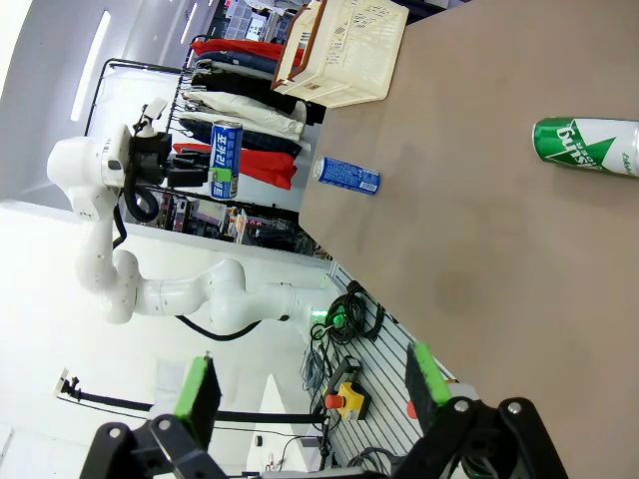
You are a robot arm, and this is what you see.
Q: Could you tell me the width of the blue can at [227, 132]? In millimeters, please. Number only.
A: 47
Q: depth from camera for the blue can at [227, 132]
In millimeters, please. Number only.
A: 536
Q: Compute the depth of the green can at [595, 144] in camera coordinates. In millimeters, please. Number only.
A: 252
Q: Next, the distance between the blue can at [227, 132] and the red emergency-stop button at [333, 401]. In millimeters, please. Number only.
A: 669
